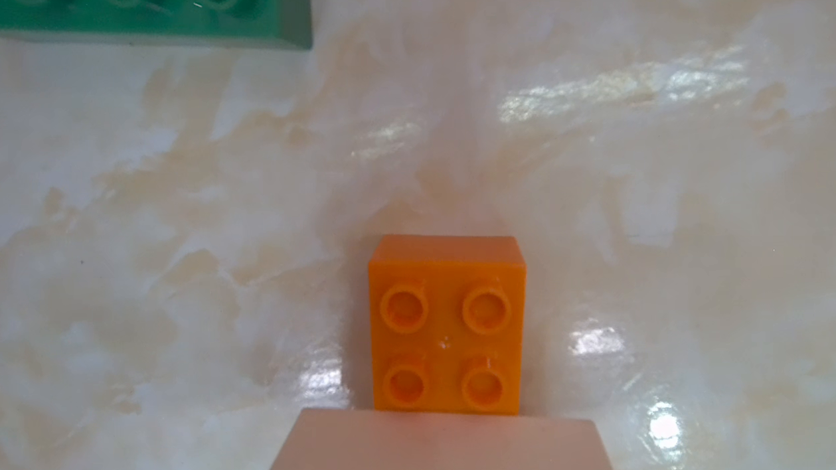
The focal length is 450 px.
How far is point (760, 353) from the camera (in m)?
0.106
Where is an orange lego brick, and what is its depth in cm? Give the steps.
Location: (448, 285)
Endpoints: (371, 323), (522, 325)
Apparent size = sqrt((522 - 371)^2 + (325 - 323)^2) = 151 px
Actual size ≈ 2.7 cm
Distance from the camera = focal length * actual size / apparent size = 450 * 2.7 / 151 = 8.0 cm
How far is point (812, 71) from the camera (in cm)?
8.9
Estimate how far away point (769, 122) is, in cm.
9.2
